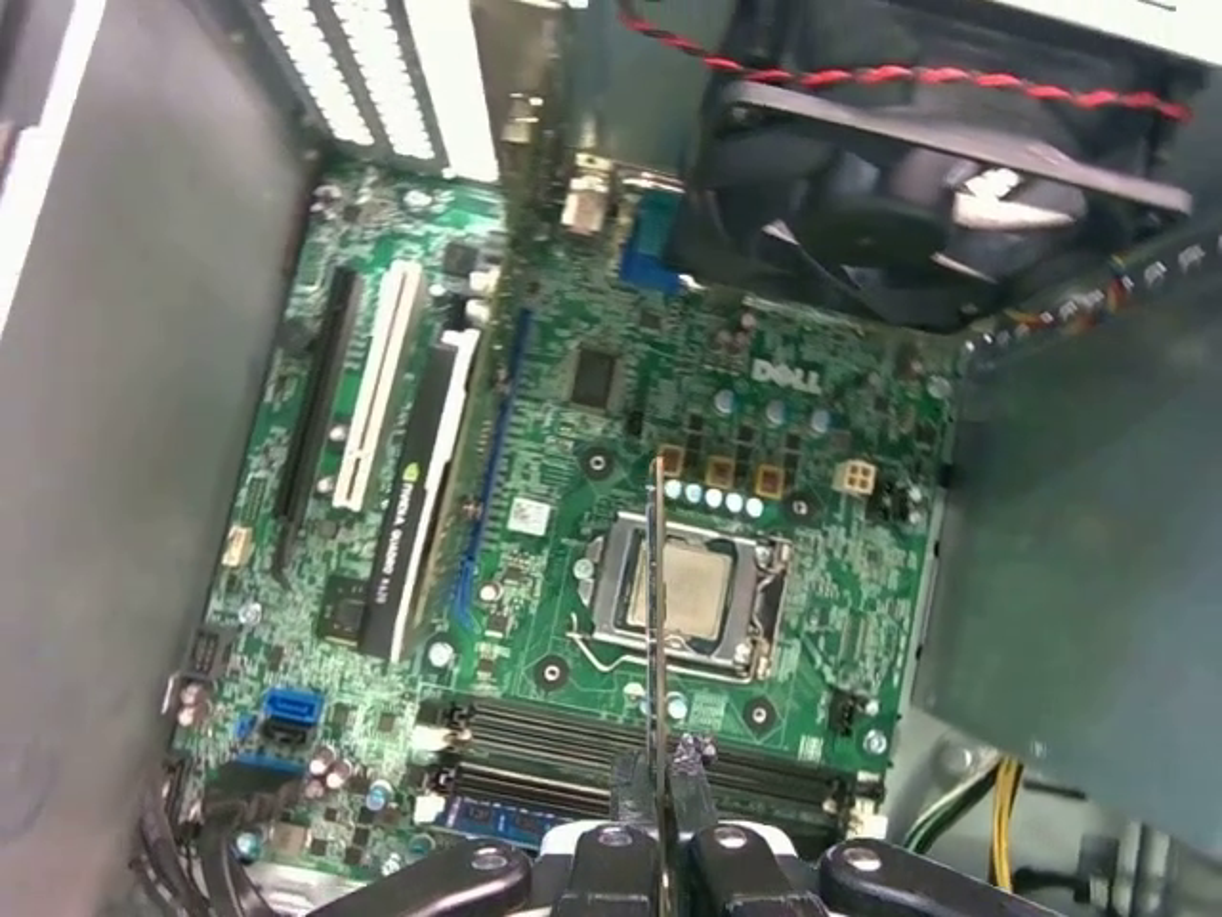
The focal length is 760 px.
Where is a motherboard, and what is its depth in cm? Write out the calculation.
Location: (468, 616)
Opposite edges: (239, 487), (920, 604)
Size in the image = sqrt((920 - 239)^2 + (604 - 487)^2) = 691 px
Actual size: about 24.6 cm
Distance from the camera = focal length * actual size / size in the image = 760 * 24.6 / 691 = 27.1 cm
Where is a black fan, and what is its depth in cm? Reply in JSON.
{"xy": [902, 190], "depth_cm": 16.6}
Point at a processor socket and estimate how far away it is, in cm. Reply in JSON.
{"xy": [722, 577], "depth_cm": 26.4}
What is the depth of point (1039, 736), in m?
0.209
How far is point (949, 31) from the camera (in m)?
0.137
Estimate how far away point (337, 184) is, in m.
0.271
